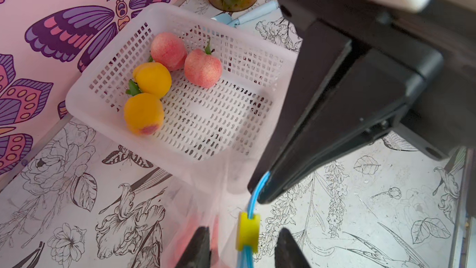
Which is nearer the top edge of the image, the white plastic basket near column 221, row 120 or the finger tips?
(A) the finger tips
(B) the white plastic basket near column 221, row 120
B
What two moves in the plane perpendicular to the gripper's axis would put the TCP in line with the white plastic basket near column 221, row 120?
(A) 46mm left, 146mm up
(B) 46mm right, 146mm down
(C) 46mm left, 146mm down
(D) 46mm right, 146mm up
C
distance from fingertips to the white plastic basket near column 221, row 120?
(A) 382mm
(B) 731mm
A
